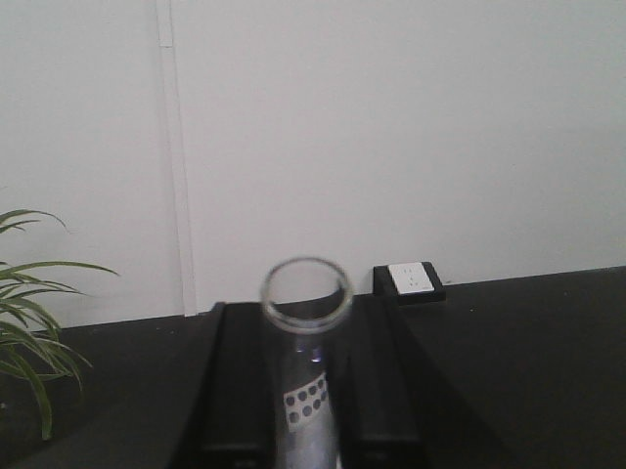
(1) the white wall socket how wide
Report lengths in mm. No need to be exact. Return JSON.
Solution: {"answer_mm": 82}
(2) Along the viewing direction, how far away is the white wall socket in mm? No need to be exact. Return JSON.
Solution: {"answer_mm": 1120}
